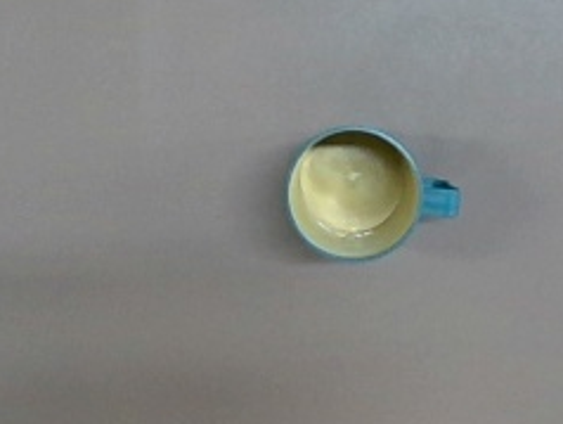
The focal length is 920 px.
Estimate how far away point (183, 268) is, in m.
0.649
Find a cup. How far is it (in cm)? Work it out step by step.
Location: (356, 188)
Endpoints: (294, 225), (413, 161)
Apparent size = √((413 − 294)² + (225 − 161)²) = 135 px
True size ≈ 9.0 cm
Depth = focal length × true size ÷ apparent size = 920 × 9.0 ÷ 135 = 61.3 cm
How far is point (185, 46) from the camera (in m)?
0.623
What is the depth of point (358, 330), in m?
0.654
